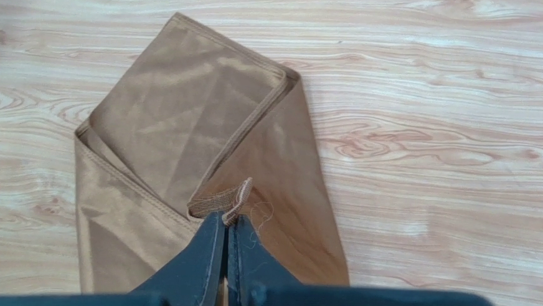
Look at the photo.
Between the spot at pixel (x=163, y=8) and the spot at pixel (x=236, y=290), the nearer to the camera turns out to be the spot at pixel (x=236, y=290).
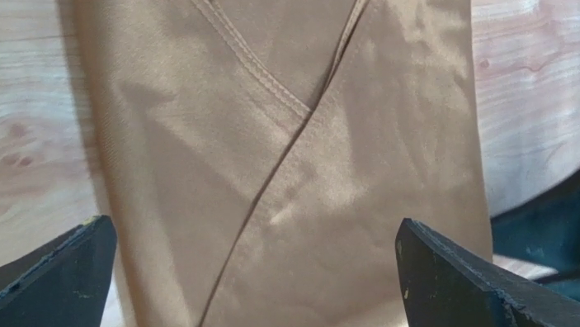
Between the spot at pixel (x=14, y=265) and the spot at pixel (x=375, y=125), the nearer to the camera turns out to be the spot at pixel (x=14, y=265).
